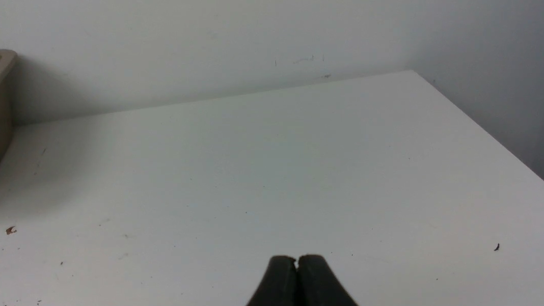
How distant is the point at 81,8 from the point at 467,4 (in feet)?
1.496

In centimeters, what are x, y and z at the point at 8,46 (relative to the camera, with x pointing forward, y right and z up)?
(51.6, -28.6, 11.6)

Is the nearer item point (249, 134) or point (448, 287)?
point (448, 287)

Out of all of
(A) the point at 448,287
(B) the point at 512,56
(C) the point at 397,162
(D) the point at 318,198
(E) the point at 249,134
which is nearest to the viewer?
(A) the point at 448,287

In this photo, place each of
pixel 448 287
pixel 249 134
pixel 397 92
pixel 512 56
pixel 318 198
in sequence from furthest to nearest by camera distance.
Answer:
pixel 512 56 > pixel 397 92 > pixel 249 134 > pixel 318 198 > pixel 448 287

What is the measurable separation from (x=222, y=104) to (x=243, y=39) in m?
0.081

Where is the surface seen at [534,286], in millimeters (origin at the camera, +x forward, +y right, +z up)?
(303, 175, -89)

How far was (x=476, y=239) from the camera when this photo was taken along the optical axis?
1.131 feet

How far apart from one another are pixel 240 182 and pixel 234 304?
14.0 centimetres

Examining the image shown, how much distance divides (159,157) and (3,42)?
219mm

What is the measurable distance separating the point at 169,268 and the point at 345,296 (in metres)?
0.271

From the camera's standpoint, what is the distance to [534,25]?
2.022ft

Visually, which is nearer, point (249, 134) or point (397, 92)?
point (249, 134)

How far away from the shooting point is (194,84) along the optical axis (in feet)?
1.893

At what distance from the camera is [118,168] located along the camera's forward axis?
0.462 metres

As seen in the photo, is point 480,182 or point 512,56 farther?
point 512,56

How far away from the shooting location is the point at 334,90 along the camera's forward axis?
57.7cm

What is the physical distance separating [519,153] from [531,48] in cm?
18.0

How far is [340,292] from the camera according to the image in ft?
0.306

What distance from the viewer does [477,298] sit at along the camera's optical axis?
0.979ft

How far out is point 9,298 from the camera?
0.327 m

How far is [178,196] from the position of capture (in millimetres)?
415

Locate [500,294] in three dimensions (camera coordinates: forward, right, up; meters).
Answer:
(0.300, 0.151, -0.093)
